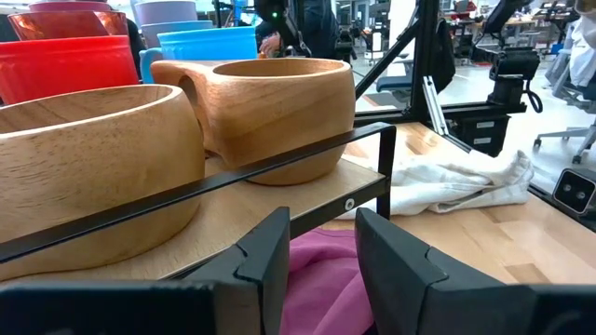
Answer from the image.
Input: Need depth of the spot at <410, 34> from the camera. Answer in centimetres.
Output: 67.6 centimetres
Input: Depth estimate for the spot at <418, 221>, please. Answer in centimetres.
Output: 37.7 centimetres
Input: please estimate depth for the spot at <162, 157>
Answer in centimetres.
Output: 11.8 centimetres
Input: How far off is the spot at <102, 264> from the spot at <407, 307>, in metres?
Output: 0.114 metres
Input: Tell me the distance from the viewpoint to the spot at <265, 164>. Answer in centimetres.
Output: 13.3 centimetres
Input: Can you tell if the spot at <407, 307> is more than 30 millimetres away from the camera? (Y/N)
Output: Y
